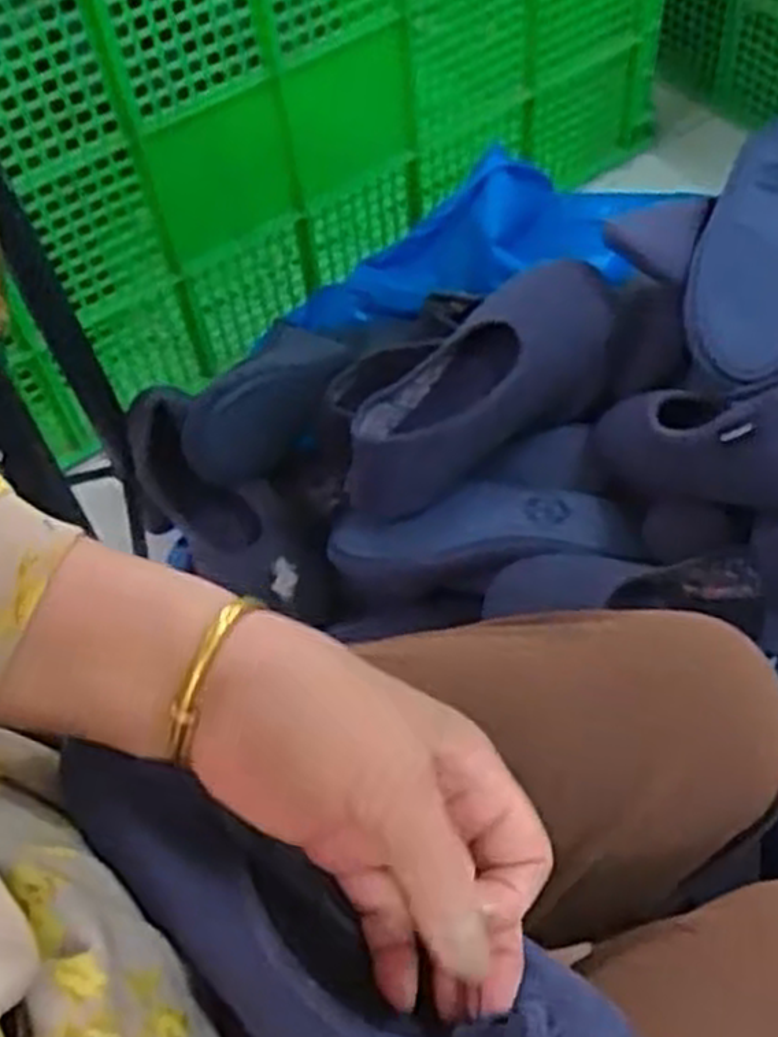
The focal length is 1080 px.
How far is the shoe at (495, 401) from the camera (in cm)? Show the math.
Opposite edges: (347, 470), (616, 307)
Real span across the view ≈ 24.5 cm
Apparent span = √((616 - 347)² + (470 - 307)²) = 315 px
Depth = focal length · real span / apparent span = 1080 · 24.5 / 315 = 84.0 cm
